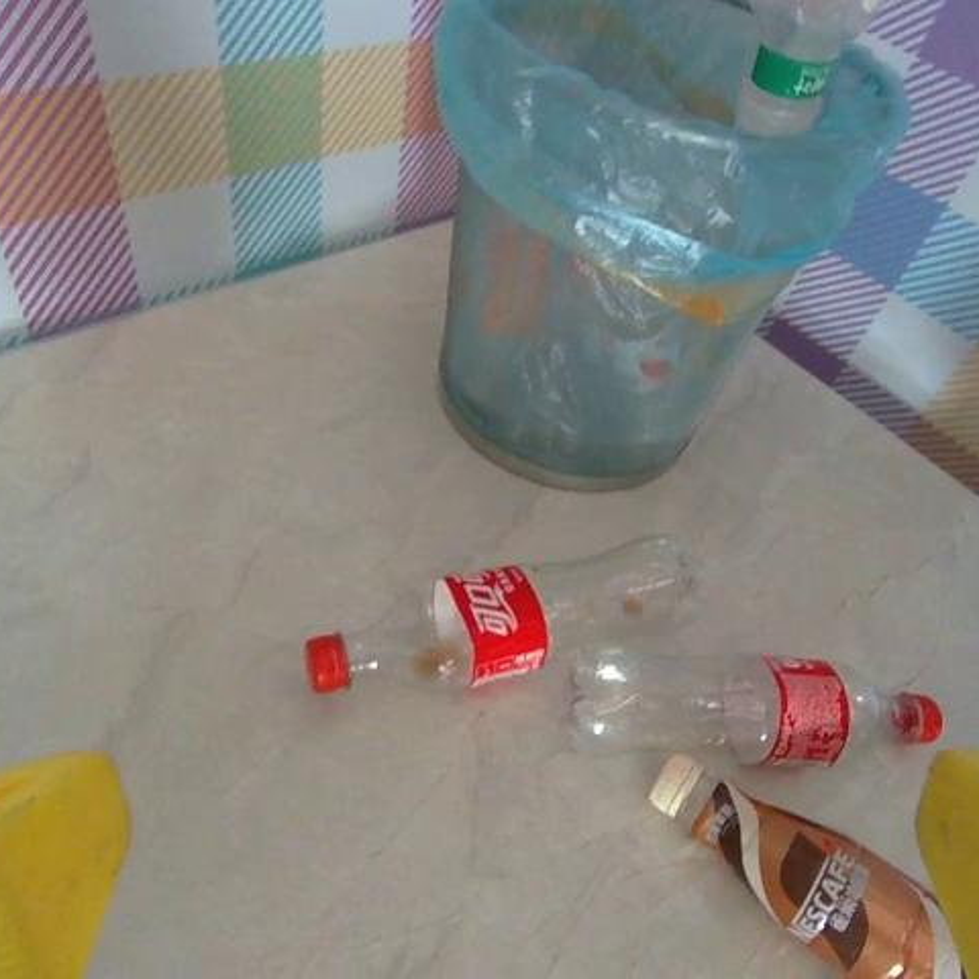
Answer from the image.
If a laser pointer held at the red-labelled bottle at (x=498, y=623) put its dot on the brown coffee bottle at (x=814, y=898), in which direction across the image was it shining, right or left? Return JSON.
Answer:
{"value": "right"}
To centre the brown coffee bottle at (x=814, y=898) in the shot, which way should the camera pan, right or left? Return JSON.
Answer:
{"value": "right"}
For a loop over y counting up from 0 in top-left-origin pixel coordinates, which is reached first, the red-labelled bottle at (x=498, y=623) or the brown coffee bottle at (x=814, y=898)? Return JSON.
Answer:
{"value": "the red-labelled bottle"}
When a scanner sweeps this picture from top to bottom, does it reach the brown coffee bottle at (x=814, y=898) later than the red-labelled bottle at (x=498, y=623)? Return JSON.
Answer:
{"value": "yes"}
